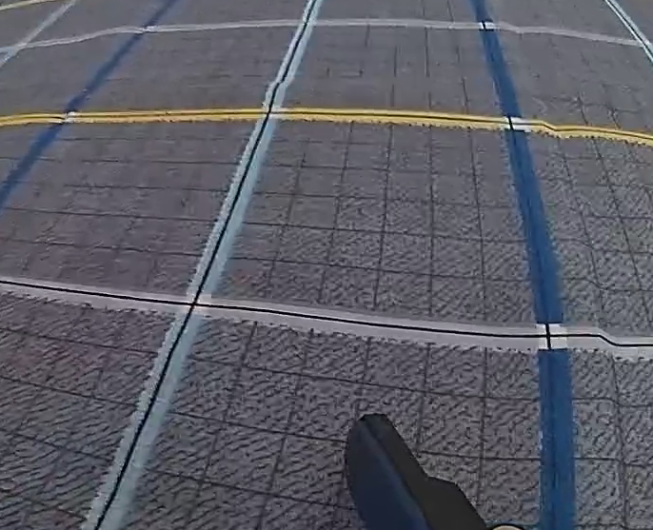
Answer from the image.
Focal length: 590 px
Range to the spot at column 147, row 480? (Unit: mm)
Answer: Close to 133 millimetres.
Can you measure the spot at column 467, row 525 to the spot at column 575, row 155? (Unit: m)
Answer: Roughly 0.18 metres.
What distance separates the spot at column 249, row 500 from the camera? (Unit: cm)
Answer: It's about 13 centimetres away.
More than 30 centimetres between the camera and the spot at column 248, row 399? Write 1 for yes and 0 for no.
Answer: 0
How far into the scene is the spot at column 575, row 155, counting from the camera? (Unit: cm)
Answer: 22 centimetres, roughly.
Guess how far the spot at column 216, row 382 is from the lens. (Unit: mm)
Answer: That's 154 millimetres.
